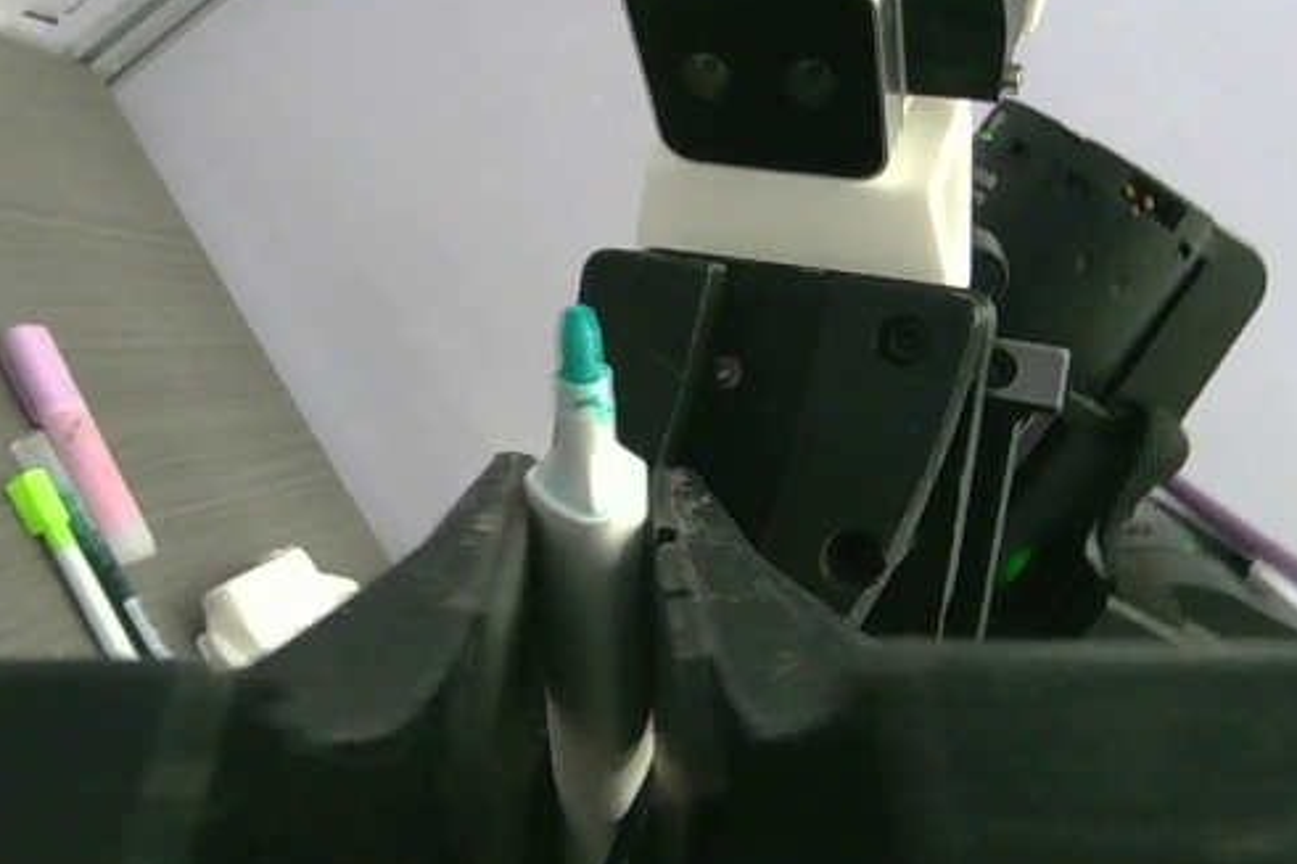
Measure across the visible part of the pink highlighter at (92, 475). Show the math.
True span ≈ 11.7 cm
Edges: (14, 328), (138, 562)
Span in pixels = sqrt((138 - 14)^2 + (562 - 328)^2) = 265 px
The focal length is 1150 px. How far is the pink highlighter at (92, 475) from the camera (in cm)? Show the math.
Depth = focal length * true span / span in pixels = 1150 * 11.7 / 265 = 50.8 cm
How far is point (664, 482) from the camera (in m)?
0.14
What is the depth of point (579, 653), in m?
0.12
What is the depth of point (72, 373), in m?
0.54
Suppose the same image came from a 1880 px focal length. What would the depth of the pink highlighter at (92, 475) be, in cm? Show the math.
Depth = focal length * true span / span in pixels = 1880 * 11.7 / 265 = 83.0 cm
